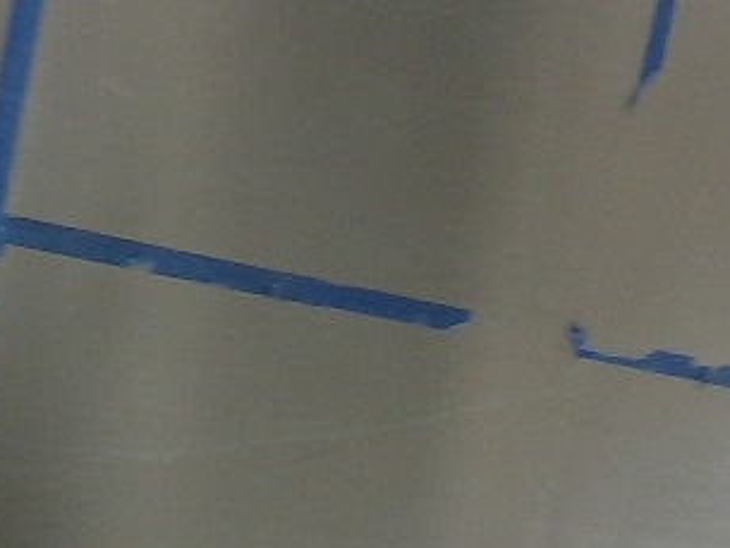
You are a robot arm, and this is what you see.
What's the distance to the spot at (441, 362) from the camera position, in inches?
17.3 in

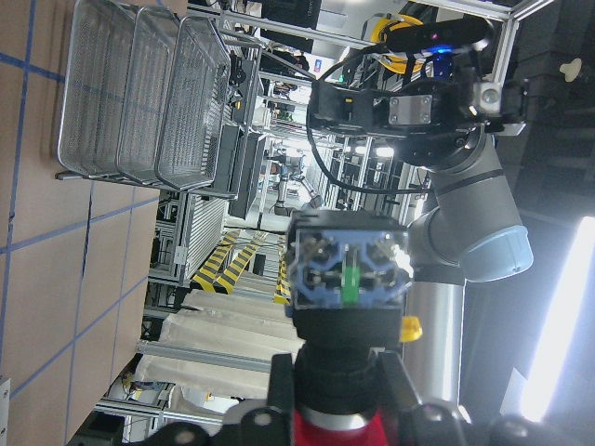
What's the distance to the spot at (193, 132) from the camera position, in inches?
31.3 in

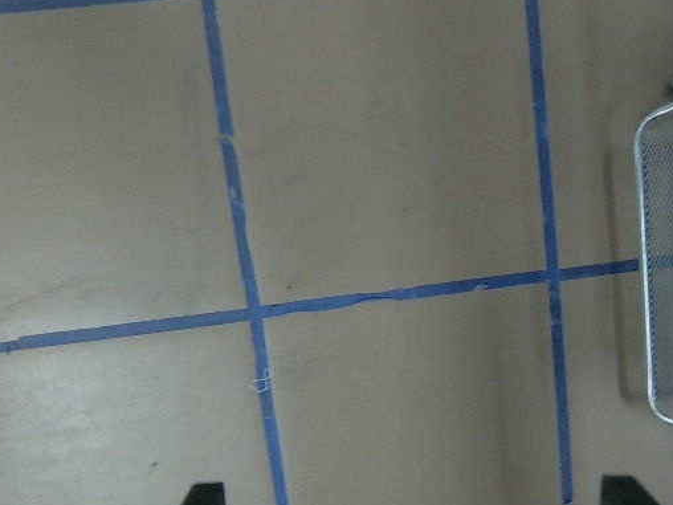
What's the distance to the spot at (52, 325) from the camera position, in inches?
18.4 in

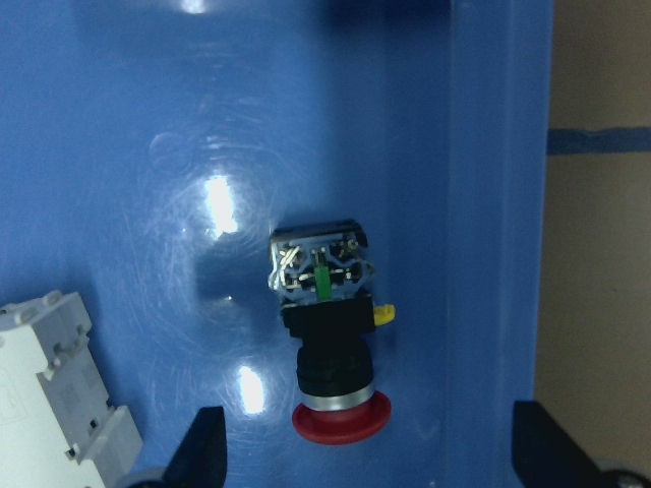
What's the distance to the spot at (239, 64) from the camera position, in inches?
6.8 in

